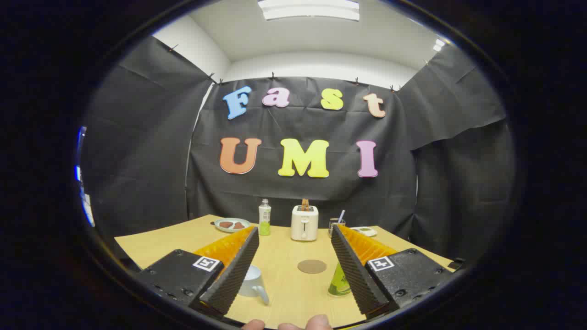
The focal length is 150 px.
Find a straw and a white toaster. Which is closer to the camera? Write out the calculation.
Straw: pixel (342, 214), depth ≈ 75.8 cm
White toaster: pixel (304, 223), depth ≈ 61.8 cm
Depths: 61.8 < 75.8
Closer: white toaster
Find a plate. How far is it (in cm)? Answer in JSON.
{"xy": [232, 224], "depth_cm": 69.1}
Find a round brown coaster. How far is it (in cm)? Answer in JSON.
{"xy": [312, 266], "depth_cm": 38.1}
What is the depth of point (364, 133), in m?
0.984
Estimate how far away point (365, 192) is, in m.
0.907
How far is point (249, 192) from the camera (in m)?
0.928
